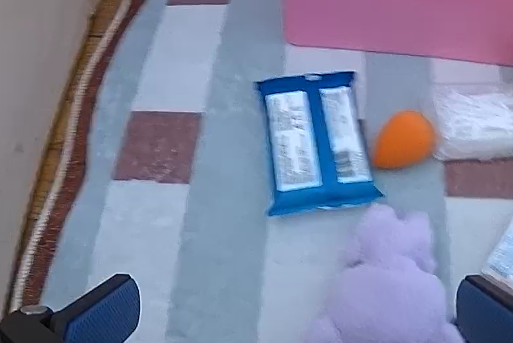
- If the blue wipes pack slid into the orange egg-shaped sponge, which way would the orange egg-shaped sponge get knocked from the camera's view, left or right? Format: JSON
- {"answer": "right"}
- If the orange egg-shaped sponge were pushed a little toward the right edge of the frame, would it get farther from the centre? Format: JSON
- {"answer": "yes"}
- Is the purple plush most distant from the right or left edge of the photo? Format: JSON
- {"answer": "left"}
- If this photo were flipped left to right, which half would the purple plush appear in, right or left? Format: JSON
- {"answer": "left"}
